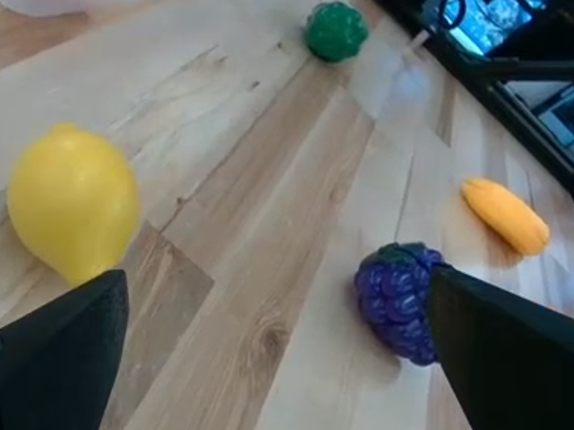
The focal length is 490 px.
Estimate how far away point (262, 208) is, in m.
0.265
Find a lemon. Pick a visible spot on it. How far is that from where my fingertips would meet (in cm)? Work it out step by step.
Where the fingertips would meet: pixel (272, 289), depth ≈ 11.0 cm
Lemon: pixel (73, 202), depth ≈ 15.1 cm
Forward = object depth - fingertip depth = 15.1 - 11.0 = 4.1 cm
Right of the fingertips ≈ -5.7 cm
Down from the fingertips ≈ -2.0 cm
Distance = √(forward² + right² + down²) = √(4.1² + (-5.7)² + (-2.0)²) = 7.3 cm
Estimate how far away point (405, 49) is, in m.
0.595
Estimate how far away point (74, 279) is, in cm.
15.6
